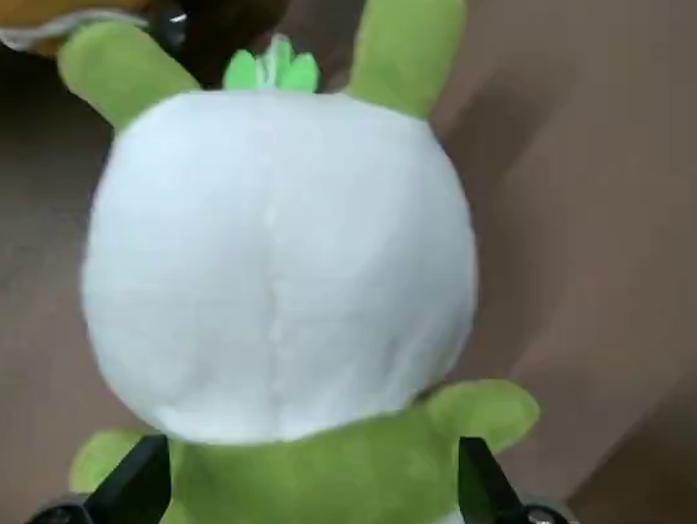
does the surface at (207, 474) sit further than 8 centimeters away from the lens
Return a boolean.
True
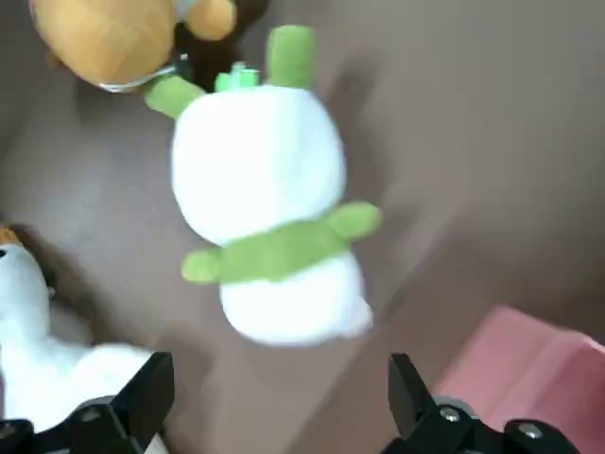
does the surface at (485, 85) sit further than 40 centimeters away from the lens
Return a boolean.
False
